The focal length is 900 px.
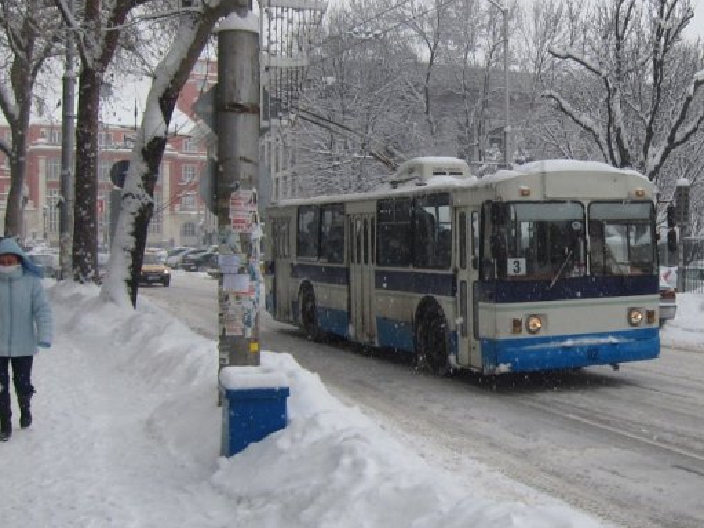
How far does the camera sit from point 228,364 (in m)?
6.79

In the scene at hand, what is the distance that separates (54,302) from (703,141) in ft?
95.0

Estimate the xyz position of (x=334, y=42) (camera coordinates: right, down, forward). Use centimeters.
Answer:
(-80, -992, 4012)

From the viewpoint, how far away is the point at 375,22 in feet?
132

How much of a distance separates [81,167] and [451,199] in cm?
1074

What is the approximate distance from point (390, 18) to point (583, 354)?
31977mm

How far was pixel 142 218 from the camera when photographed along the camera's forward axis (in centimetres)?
1647

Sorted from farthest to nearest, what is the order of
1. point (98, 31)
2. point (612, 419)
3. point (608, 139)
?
point (608, 139) → point (98, 31) → point (612, 419)

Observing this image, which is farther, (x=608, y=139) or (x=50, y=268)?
(x=50, y=268)

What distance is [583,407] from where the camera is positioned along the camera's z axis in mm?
10002

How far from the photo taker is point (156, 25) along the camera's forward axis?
20.9 meters

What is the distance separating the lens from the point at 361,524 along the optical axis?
461 centimetres

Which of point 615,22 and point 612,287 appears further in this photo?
point 615,22

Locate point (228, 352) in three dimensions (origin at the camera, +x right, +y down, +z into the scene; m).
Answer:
(-0.94, 0.67, 6.78)

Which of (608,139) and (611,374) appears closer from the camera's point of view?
(611,374)

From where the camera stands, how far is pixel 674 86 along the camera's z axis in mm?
30920

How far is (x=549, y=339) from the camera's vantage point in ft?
35.3

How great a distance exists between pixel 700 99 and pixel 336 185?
16.1 meters

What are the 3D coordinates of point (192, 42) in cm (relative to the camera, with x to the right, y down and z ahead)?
(-279, -387, 1568)

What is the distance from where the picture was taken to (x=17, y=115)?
1143 inches

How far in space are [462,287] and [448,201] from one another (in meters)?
1.22

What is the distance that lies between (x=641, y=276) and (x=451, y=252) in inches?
95.3

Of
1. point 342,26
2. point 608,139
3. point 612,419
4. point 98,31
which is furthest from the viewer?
point 342,26
